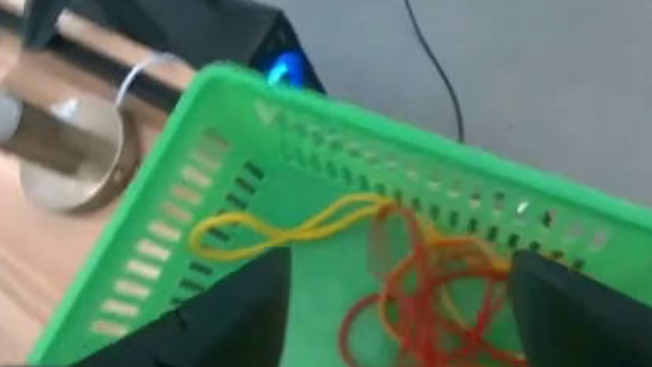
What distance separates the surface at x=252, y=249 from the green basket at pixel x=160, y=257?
3.4 cm
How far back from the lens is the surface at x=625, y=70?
117.5 cm
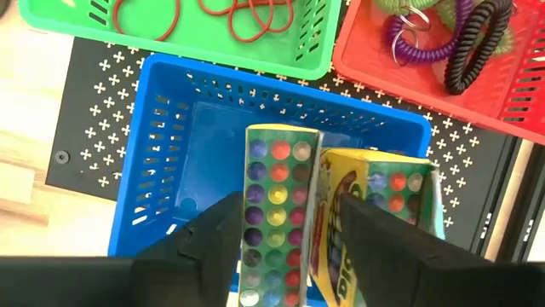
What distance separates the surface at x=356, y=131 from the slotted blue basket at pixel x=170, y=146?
12.3 cm
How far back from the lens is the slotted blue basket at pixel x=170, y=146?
17.3 cm
